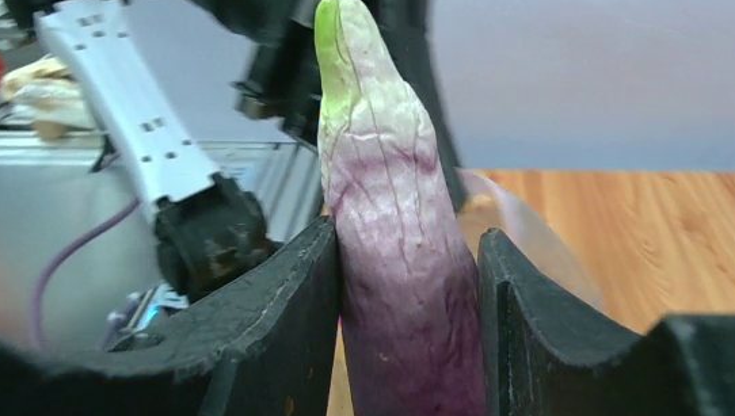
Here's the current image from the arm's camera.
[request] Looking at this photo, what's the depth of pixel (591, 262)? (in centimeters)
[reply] approx. 60 centimeters
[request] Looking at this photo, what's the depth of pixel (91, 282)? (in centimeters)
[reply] approx. 64 centimeters
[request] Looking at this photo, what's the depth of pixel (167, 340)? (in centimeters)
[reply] approx. 8 centimeters
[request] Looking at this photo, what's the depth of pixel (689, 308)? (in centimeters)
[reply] approx. 54 centimeters
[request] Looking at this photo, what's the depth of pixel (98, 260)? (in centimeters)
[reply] approx. 67 centimeters
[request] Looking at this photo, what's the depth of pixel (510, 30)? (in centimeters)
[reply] approx. 68 centimeters
